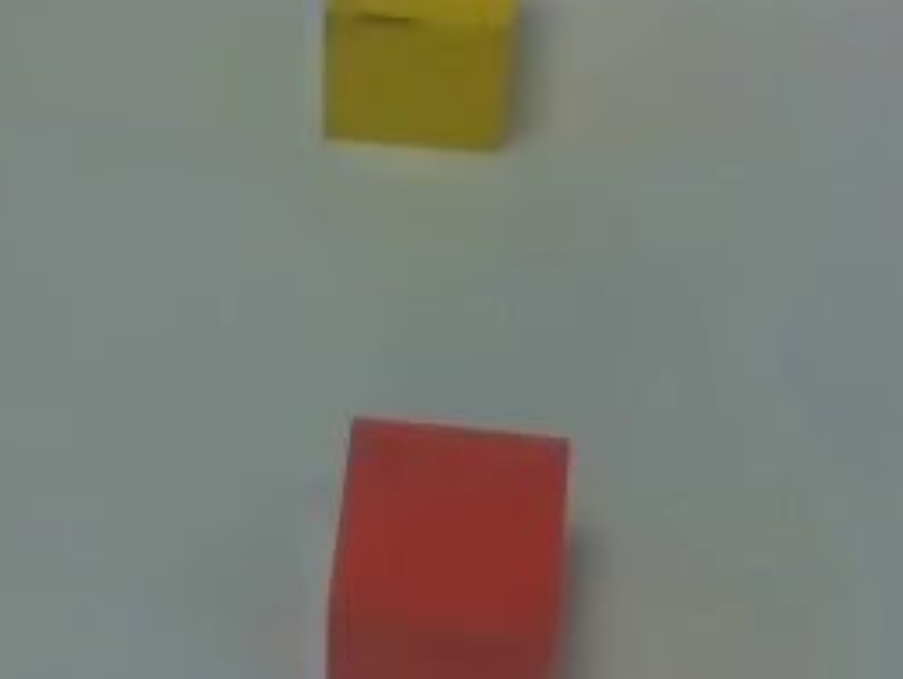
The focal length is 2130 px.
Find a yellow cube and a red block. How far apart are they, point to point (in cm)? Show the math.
Yellow cube: pixel (418, 64), depth ≈ 46.2 cm
Red block: pixel (449, 526), depth ≈ 37.6 cm
Gap across the image ≈ 9.8 cm
Depth gap = 46.2 − 37.6 = 8.6 cm
Total distance = √(gap across the image² + depth gap²) = √(9.8² + 8.6²) = 13.0 cm
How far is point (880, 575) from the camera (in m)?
0.417
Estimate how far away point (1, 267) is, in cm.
46.2
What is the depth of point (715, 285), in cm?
46.1
